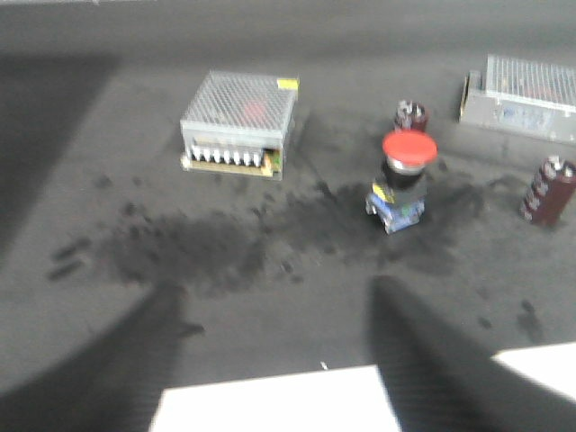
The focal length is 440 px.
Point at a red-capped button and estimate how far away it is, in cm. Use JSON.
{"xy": [412, 148], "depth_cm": 32.8}
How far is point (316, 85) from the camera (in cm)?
55.6
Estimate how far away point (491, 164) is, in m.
0.436
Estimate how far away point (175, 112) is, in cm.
50.3
